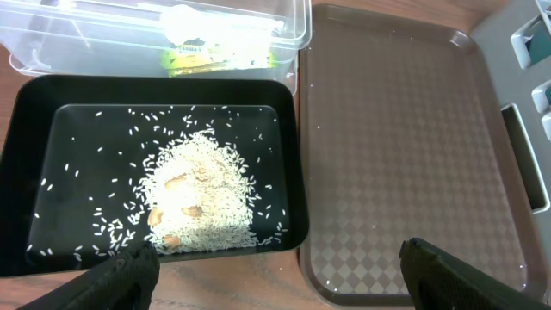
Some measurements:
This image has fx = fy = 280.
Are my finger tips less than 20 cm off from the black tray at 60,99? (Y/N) N
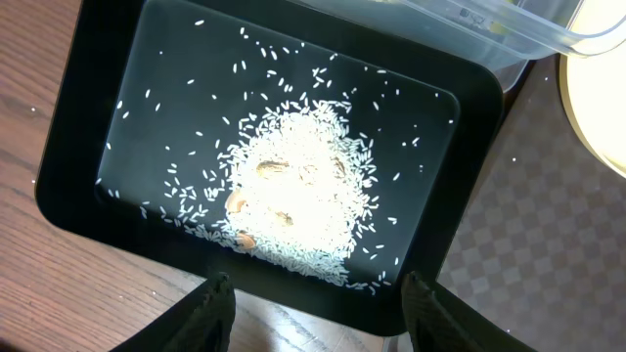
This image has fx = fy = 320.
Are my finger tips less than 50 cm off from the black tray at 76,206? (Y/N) Y
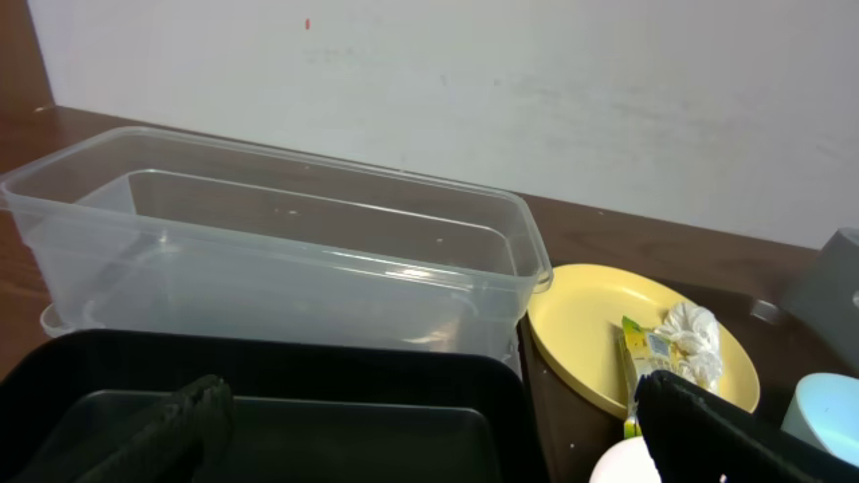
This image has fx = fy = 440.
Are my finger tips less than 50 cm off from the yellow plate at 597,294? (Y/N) Y
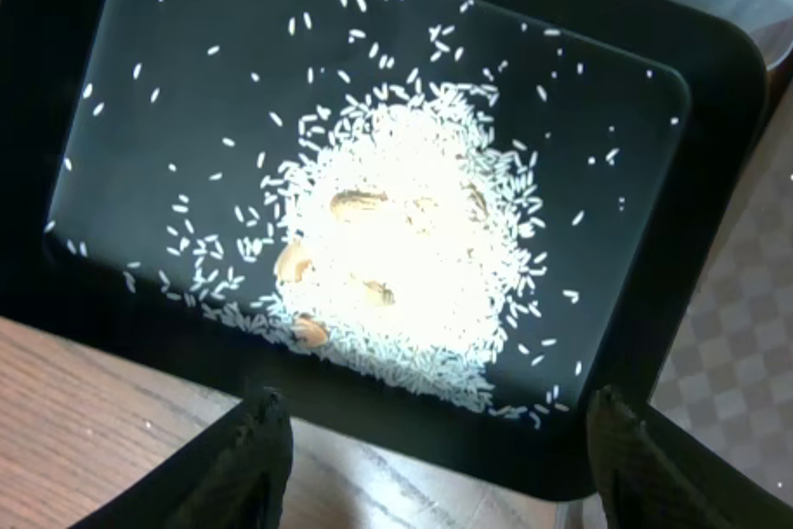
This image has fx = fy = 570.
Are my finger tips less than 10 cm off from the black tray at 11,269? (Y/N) N
